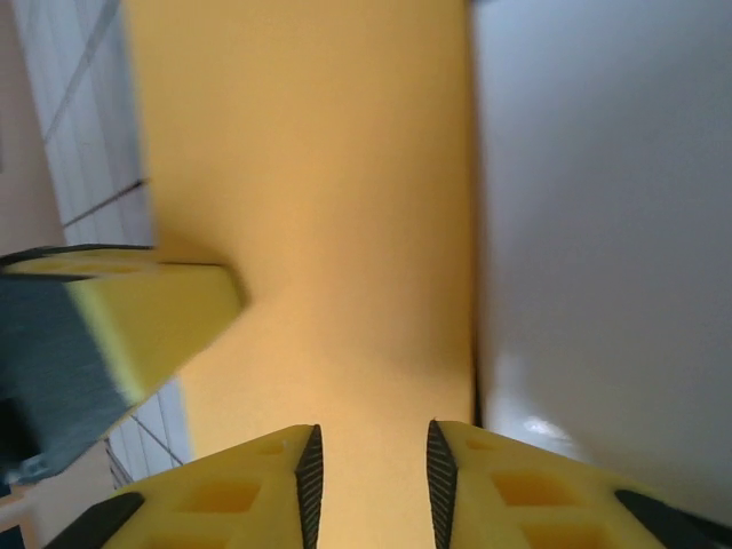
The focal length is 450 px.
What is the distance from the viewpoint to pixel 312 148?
114 millimetres

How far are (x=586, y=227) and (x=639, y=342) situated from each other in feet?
0.072

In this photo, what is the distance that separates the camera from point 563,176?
0.082 m

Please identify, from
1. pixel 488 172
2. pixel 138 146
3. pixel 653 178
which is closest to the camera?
pixel 653 178

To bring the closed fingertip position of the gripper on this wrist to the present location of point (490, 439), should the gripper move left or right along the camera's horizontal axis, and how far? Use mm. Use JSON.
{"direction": "right", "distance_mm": 20}

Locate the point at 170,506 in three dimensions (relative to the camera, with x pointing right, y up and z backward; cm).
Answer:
(-2.7, -3.1, -6.1)

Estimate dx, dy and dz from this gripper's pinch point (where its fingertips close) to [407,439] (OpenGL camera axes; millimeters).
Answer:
(9, -8, -27)

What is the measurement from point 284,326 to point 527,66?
3.46 inches

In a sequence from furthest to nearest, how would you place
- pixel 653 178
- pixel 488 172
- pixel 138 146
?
pixel 138 146 → pixel 488 172 → pixel 653 178

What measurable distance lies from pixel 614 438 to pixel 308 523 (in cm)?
5.8

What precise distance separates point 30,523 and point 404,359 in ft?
2.327

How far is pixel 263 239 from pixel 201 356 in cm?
4.7

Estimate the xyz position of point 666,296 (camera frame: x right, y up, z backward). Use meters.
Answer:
(0.049, -0.003, -0.073)

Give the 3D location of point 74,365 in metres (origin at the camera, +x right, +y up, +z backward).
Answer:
(-0.072, -0.021, -0.111)

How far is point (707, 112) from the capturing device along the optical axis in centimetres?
6.5

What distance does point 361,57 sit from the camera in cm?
10.5

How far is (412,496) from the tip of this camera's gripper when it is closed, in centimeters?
4.2

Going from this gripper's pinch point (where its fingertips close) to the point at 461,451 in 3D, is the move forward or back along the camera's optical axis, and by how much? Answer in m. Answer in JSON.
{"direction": "back", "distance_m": 0.018}

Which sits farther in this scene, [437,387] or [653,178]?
[437,387]

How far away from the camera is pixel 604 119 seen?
7.5 centimetres

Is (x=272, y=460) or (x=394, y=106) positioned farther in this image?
(x=394, y=106)

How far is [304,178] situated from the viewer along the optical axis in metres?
0.117

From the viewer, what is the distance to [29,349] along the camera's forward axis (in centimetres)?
11.1

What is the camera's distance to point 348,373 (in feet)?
0.403

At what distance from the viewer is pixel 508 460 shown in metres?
0.072

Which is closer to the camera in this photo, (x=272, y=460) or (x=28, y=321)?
(x=272, y=460)

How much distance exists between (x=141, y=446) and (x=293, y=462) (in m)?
0.448
